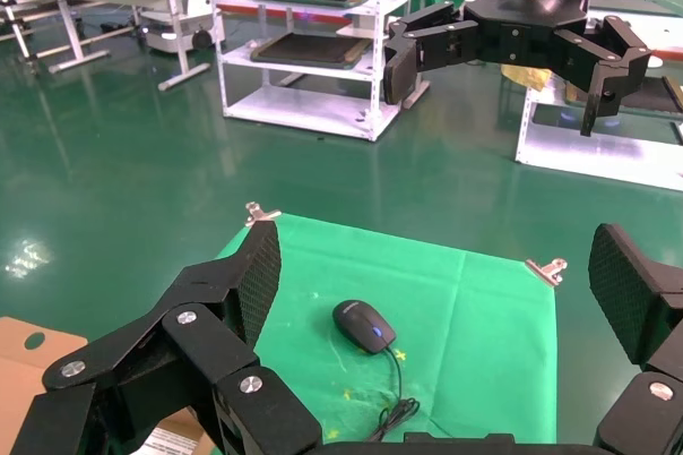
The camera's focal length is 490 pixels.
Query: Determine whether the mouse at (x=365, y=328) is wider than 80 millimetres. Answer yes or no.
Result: No
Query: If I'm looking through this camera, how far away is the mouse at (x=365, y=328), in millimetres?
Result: 688 millimetres
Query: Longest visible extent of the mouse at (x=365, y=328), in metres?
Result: 0.091 metres
